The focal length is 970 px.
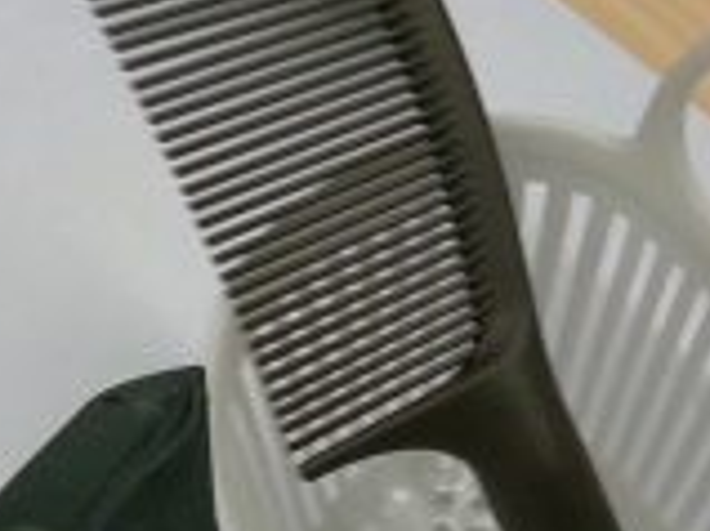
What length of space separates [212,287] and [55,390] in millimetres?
48

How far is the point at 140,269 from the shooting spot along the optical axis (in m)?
0.27

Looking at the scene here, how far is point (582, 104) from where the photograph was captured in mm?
306

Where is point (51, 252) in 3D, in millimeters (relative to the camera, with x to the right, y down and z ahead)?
(-81, -3, 272)

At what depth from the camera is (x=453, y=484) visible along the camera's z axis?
21.8 centimetres

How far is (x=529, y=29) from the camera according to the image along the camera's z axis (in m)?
0.33

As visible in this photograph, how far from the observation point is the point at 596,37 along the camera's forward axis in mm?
325

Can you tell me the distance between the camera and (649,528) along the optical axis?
0.653 feet

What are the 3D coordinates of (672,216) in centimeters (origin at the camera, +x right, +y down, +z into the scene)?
(5.3, -0.8, 15.8)

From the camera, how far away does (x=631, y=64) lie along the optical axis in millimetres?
316

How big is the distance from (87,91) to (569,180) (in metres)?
0.19

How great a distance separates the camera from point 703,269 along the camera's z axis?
0.16 metres

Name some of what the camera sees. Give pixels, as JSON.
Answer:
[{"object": "white slotted basket", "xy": [663, 394]}, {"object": "dark brown comb", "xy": [395, 243]}]

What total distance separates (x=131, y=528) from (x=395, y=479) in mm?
148
